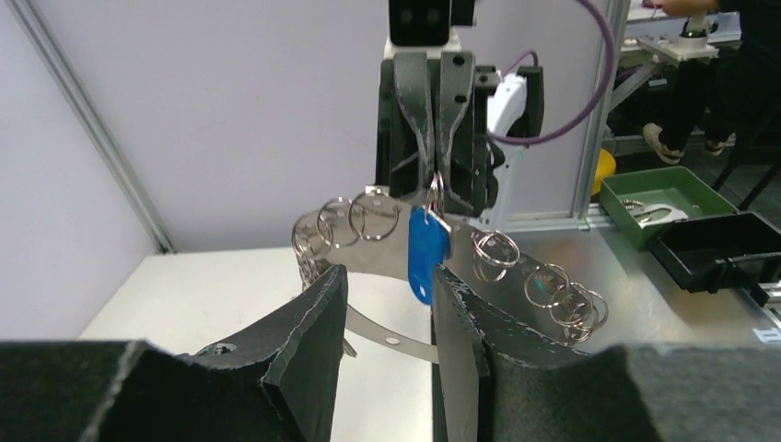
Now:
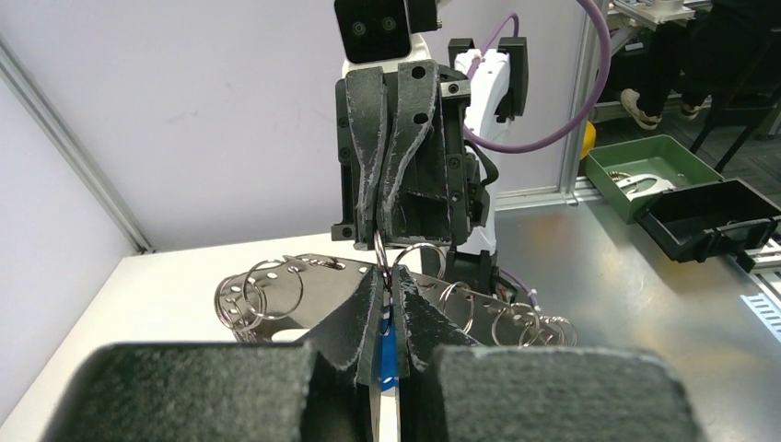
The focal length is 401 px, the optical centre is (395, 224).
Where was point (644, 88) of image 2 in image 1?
[666, 123]
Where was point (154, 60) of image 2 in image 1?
[192, 72]
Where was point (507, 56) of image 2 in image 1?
[524, 79]
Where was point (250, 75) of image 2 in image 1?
[279, 89]
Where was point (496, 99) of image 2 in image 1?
[507, 119]
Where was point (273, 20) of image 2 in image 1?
[304, 40]
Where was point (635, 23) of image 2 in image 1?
[658, 59]
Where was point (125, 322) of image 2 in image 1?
[143, 317]
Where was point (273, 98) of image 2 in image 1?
[299, 112]
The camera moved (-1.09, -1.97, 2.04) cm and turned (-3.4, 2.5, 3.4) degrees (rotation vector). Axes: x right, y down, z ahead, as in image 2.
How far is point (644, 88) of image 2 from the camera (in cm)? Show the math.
Same point in image 1: (666, 123)
Lens distortion: small
Corrected for the turn = (666, 123) rotated by (3.4, -2.5, -3.4) degrees = (639, 85)
Shift in x = 639 - 644 = -5 px, too small to triangulate
Estimated depth ≈ 210.5 cm
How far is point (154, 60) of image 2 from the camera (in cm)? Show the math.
Same point in image 1: (192, 72)
Lens distortion: small
Corrected for the turn = (192, 72) rotated by (3.4, -2.5, -3.4) degrees = (154, 54)
Shift in y = 54 - 60 = -6 px, too small to triangulate
Estimated depth ≈ 67.8 cm
